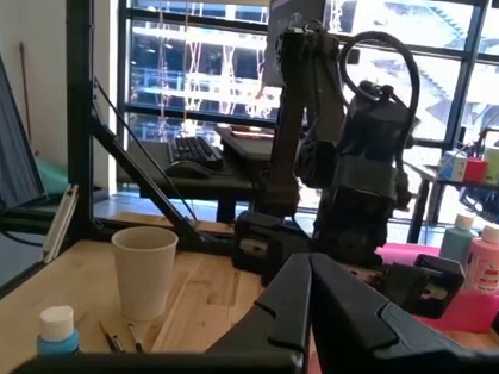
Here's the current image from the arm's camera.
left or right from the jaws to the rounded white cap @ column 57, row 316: Left
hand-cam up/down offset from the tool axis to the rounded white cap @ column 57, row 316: Down by 15.8 cm
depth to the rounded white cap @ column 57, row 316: 33.9 cm
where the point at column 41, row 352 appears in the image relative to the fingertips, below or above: Below
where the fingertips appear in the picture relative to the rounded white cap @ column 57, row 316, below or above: Above
